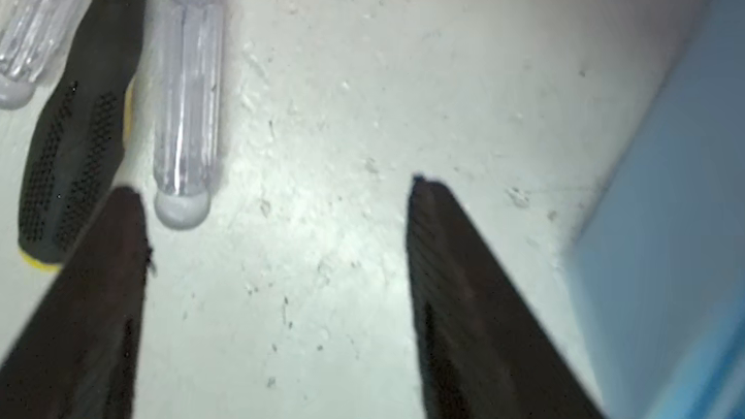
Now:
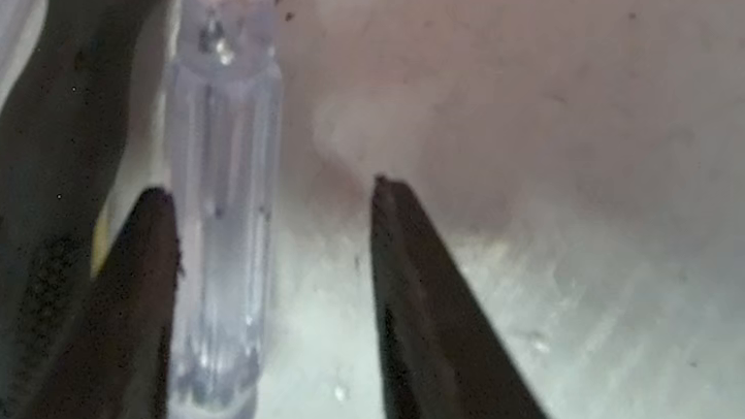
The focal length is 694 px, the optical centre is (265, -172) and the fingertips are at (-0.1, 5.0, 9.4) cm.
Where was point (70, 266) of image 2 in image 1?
[113, 109]
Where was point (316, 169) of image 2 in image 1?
[243, 64]
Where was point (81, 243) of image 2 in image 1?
[118, 97]
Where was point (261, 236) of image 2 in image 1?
[213, 106]
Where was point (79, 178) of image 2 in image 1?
[119, 61]
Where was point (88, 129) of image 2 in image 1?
[123, 35]
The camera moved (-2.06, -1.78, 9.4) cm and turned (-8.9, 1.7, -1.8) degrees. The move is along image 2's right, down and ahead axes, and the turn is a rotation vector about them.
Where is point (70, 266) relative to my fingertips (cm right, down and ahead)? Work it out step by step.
In image 1: (113, 109)
Lens distortion: small
With the camera's turn undone = (113, 109) rotated by (8.9, -1.7, 1.8) degrees = (92, -13)
Disparity in y = -13 - 266 = -279 px
Pixels from centre = -13 - (-172) = 159 px
Depth = (focal length * move down - pixels from centre * move ahead) / disparity = (694 * (-1.78) - 159 * 9.4) / (-279) = (-1235.32 - 1494.6) / (-279) = -2729.92 / (-279) = 9.8 cm
Right of the camera ~ -2.7 cm
Down from the camera ~ 5.8 cm
Offset = (right, down, depth) - fingertips = (-2.7, 5.8, 9.8) - (-0.1, 5.0, 9.4) = (-2.6, 0.8, 0.4) cm
Is that point where the fingertips would close? maybe
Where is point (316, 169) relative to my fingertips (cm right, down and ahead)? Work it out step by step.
In image 1: (243, 64)
Lens distortion: small
With the camera's turn undone = (243, 64) rotated by (8.9, -1.7, 1.8) degrees = (218, -52)
Disparity in y = -52 - 169 = -221 px
Pixels from centre = -52 - (-172) = 120 px
Depth = (focal length * move down - pixels from centre * move ahead) / disparity = (694 * (-1.78) - 120 * 9.4) / (-221) = (-1235.32 - 1128) / (-221) = -2363.32 / (-221) = 10.7 cm
Right of the camera ~ 0.8 cm
Down from the camera ~ 4.9 cm
Offset = (right, down, depth) - fingertips = (0.8, 4.9, 10.7) - (-0.1, 5.0, 9.4) = (0.9, -0.1, 1.3) cm
Is that point where the fingertips would close? maybe
